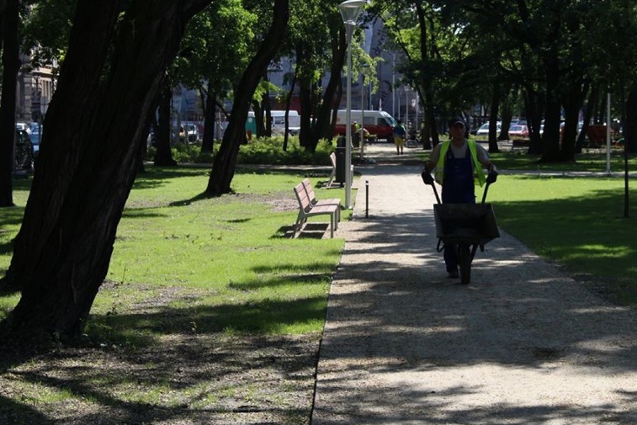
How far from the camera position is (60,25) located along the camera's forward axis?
33758mm

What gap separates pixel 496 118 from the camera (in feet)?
209

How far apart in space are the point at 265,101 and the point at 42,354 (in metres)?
65.1

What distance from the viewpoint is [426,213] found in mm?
23450

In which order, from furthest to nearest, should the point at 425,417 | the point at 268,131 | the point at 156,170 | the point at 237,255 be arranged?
the point at 268,131, the point at 156,170, the point at 237,255, the point at 425,417

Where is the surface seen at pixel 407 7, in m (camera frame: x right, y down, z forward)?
(3.61, -8.30, 50.78)

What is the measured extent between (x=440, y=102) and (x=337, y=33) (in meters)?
5.63

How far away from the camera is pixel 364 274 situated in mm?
13667

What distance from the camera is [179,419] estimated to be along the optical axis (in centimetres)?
694

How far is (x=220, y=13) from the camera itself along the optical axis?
37251 mm

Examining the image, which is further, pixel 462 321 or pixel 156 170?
pixel 156 170

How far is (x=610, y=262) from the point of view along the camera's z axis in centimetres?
1485

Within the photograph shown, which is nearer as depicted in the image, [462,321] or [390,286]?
[462,321]

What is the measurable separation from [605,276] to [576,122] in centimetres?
3693

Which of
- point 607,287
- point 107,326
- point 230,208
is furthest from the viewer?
point 230,208

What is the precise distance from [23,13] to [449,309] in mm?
28554

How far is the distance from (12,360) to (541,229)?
12369 millimetres

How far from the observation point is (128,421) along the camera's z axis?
22.7 feet

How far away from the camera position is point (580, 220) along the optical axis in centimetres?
2172

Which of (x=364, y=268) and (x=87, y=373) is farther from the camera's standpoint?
(x=364, y=268)

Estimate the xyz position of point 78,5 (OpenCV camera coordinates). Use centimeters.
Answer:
(-178, -154, 934)

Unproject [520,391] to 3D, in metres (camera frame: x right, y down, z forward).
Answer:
(1.20, 1.07, 7.48)

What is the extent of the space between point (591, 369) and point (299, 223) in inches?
417
